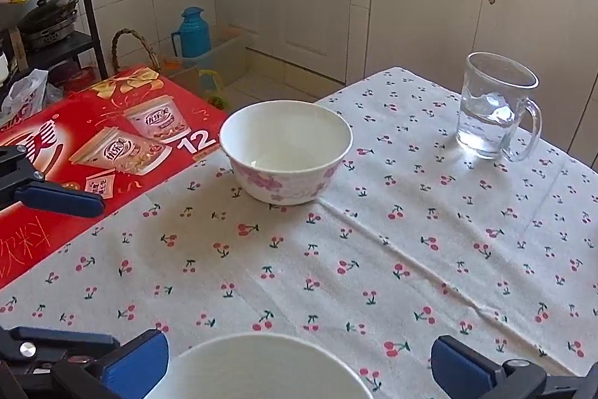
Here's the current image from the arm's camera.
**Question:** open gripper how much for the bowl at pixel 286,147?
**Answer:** 4.0 inches

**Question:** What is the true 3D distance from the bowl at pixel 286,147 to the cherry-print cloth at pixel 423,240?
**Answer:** 6.0 inches

